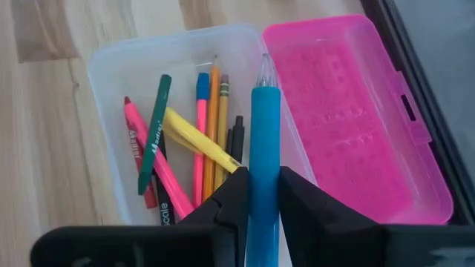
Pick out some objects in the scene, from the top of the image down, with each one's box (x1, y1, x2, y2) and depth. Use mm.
pink plastic lid: [263, 16, 453, 224], 248 mm
clear plastic box: [88, 25, 315, 225], 197 mm
orange pencil: [203, 57, 220, 202], 184 mm
pink highlighter: [193, 73, 210, 207], 203 mm
green marker: [138, 74, 171, 195], 173 mm
yellow pencil: [214, 74, 229, 191], 189 mm
red marker: [125, 96, 157, 209], 178 mm
pink highlighter: [124, 102, 194, 219], 168 mm
yellow marker: [163, 107, 241, 174], 180 mm
black marker: [231, 116, 244, 163], 202 mm
black marker: [226, 129, 233, 156], 199 mm
black marker: [152, 131, 175, 225], 176 mm

